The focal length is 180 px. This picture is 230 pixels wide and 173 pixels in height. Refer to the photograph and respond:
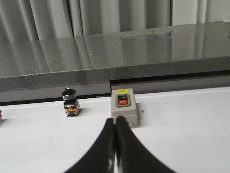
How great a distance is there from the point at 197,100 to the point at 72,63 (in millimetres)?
387

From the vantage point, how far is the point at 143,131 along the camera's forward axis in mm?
383

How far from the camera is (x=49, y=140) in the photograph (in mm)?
392

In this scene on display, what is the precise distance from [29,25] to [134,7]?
0.647 meters

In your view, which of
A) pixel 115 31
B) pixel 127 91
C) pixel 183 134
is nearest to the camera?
pixel 183 134

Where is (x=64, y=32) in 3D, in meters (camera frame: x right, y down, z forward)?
(-0.300, -0.303, 1.081)

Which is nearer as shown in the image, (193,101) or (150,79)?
(193,101)

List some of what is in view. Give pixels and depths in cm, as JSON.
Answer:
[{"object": "black-knobbed selector switch", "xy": [70, 103], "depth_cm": 44.5}, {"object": "grey switch box", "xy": [124, 107], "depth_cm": 38.6}]

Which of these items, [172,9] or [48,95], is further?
[172,9]

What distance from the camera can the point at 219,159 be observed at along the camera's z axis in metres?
0.300

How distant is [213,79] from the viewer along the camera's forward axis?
1.687 feet

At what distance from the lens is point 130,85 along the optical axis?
533mm

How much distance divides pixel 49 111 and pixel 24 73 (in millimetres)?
138

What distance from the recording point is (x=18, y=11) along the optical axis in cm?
107.1

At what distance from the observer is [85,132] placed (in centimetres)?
40.2

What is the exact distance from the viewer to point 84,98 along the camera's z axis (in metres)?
0.554

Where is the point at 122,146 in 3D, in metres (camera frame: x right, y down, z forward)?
(0.004, 0.029, 0.079)

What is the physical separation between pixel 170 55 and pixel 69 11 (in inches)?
29.54
